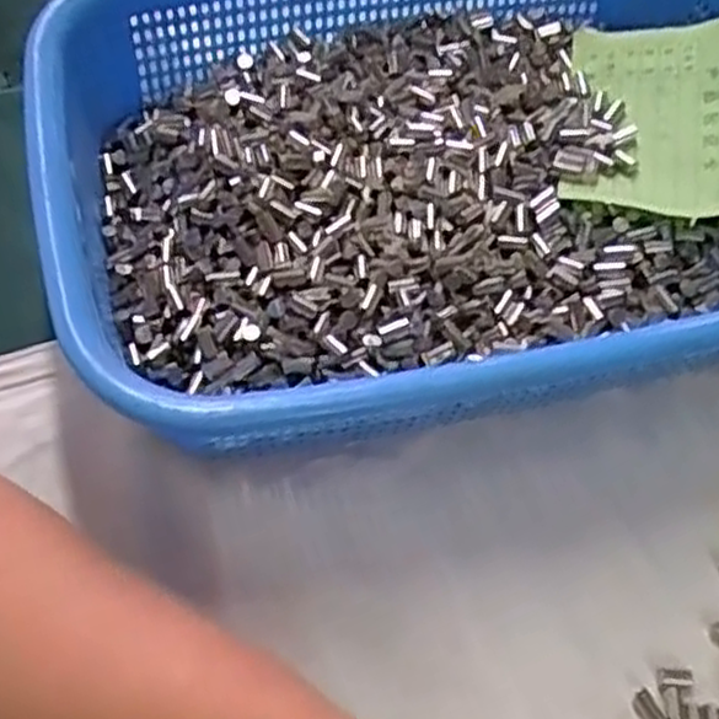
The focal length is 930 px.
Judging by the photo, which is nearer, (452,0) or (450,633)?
(450,633)

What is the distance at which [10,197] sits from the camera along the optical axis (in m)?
0.424

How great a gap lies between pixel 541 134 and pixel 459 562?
169mm

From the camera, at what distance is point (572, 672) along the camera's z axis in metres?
0.305

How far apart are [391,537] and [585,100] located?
194 mm

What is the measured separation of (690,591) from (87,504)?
20.8 cm

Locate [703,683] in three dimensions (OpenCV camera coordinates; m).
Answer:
(0.109, 0.104, 0.307)

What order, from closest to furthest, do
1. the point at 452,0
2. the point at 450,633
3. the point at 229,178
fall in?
1. the point at 450,633
2. the point at 229,178
3. the point at 452,0

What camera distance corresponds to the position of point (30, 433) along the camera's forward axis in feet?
1.069

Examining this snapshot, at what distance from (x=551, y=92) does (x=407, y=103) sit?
2.36 inches

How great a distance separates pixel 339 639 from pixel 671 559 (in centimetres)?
11.7

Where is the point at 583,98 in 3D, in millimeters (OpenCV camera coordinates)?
(90, -106, 380)

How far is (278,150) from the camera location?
0.344m

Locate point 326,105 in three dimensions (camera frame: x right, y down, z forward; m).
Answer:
(-0.013, -0.099, 0.357)

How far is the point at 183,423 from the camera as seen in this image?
260 mm

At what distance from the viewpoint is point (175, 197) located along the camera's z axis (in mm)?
346

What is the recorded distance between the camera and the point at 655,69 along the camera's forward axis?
38.0cm

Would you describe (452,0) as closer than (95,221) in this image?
No

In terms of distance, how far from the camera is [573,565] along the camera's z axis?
32.1 centimetres

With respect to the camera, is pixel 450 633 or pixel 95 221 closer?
pixel 450 633

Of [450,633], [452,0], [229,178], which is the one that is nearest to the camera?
[450,633]

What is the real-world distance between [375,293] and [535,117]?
0.112 meters

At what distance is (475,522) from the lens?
1.062 feet
